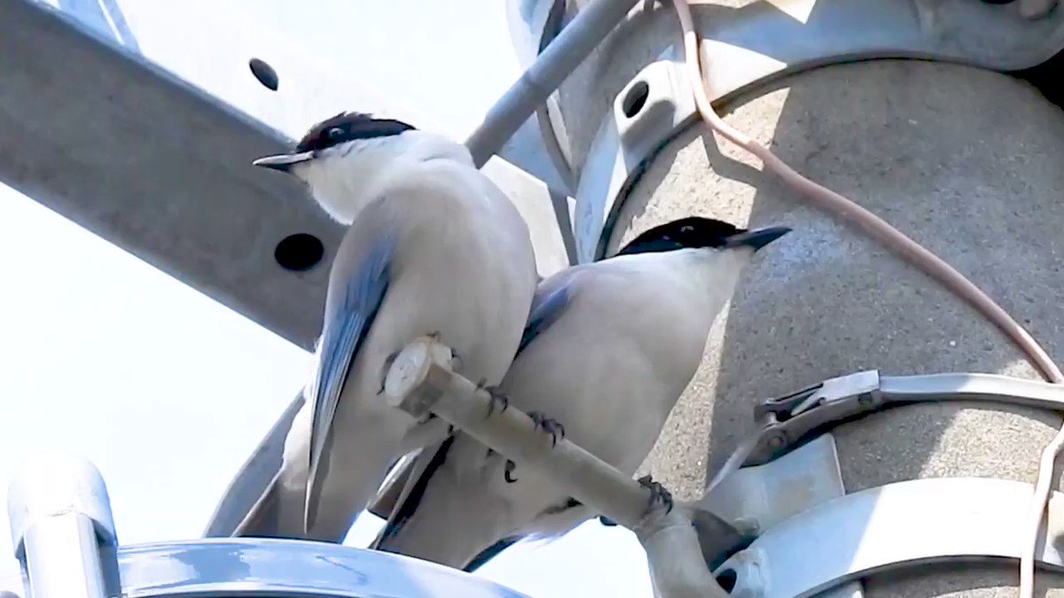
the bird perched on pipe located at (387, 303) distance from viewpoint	4.2 ft
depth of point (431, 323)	4.1 ft
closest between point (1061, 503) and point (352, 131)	Point (1061, 503)
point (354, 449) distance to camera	4.2 ft
